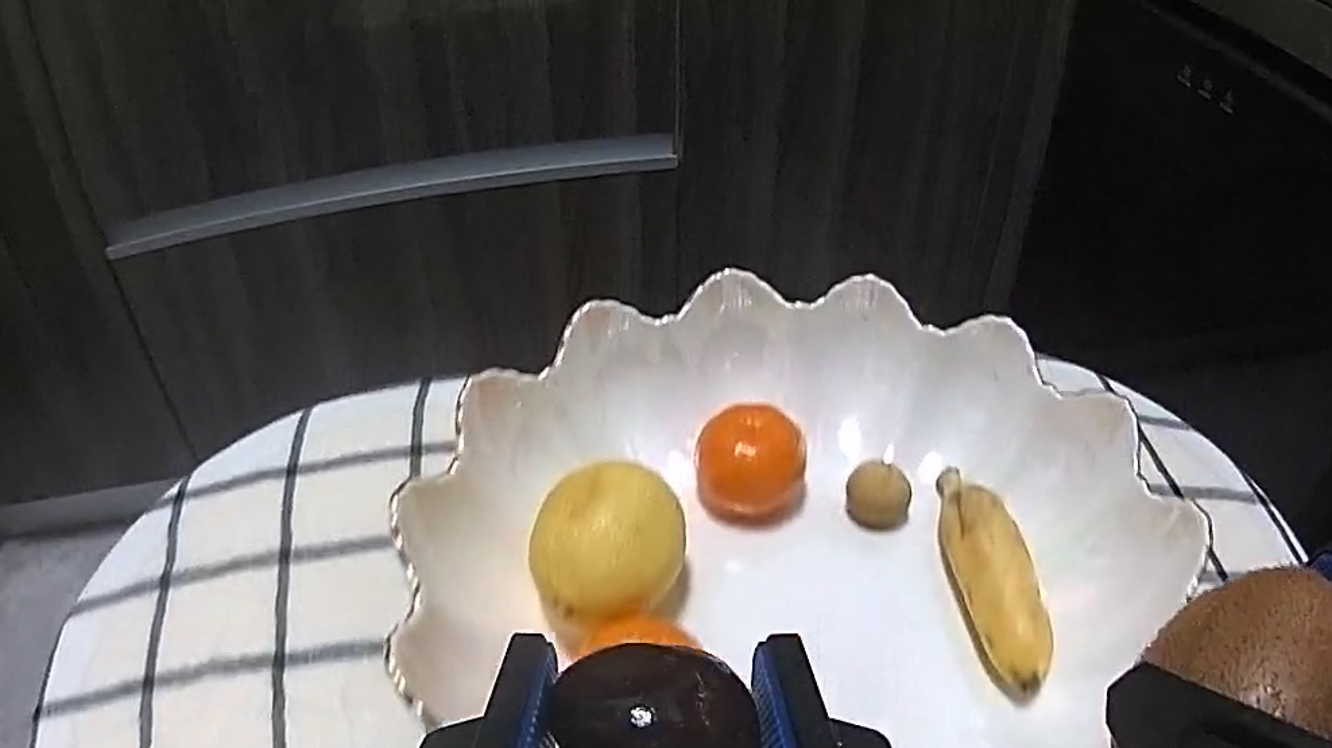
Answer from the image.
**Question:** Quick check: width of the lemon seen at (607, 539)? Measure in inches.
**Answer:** 2.1 inches

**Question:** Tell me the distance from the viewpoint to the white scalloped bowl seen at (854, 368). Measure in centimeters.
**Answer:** 36.2 centimeters

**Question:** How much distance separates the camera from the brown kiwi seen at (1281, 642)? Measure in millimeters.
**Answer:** 114 millimeters

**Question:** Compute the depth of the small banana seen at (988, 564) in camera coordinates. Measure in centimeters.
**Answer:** 29.3 centimeters

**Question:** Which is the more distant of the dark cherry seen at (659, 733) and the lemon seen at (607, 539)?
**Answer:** the lemon

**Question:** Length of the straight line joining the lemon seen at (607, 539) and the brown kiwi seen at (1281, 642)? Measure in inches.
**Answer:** 8.0 inches

